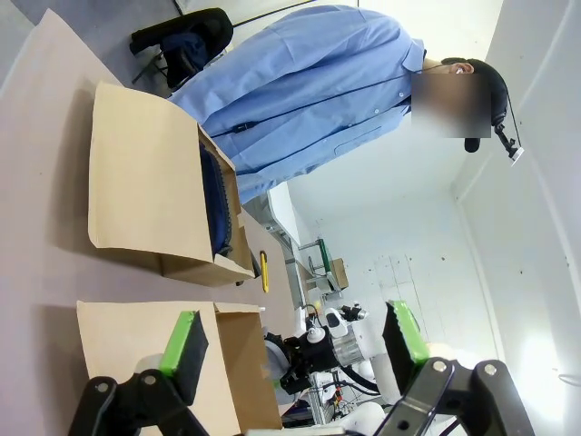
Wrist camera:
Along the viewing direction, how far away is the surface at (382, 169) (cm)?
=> about 385.0 centimetres
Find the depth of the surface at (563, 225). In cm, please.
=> about 220.0 centimetres
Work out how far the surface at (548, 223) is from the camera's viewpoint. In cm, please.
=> about 240.7 centimetres
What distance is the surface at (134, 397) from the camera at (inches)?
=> about 3.4 inches
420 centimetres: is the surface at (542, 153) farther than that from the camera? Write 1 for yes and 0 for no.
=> 0
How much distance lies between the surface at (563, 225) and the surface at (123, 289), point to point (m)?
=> about 3.196 metres
